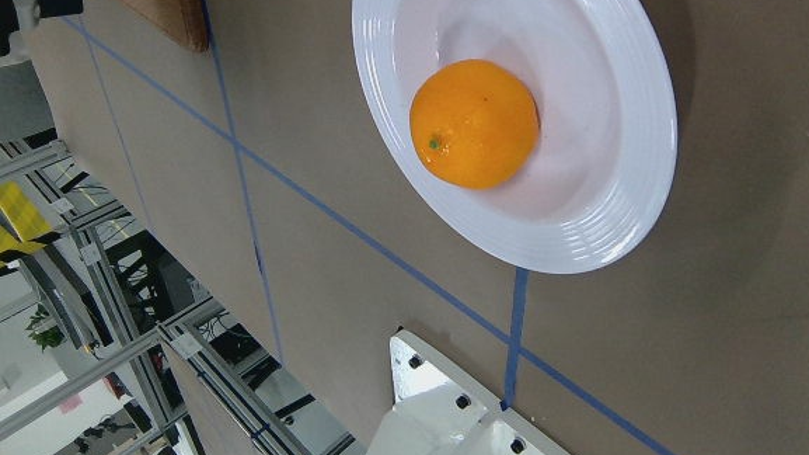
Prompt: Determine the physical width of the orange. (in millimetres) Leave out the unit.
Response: 71

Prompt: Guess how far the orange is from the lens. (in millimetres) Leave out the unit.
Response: 340

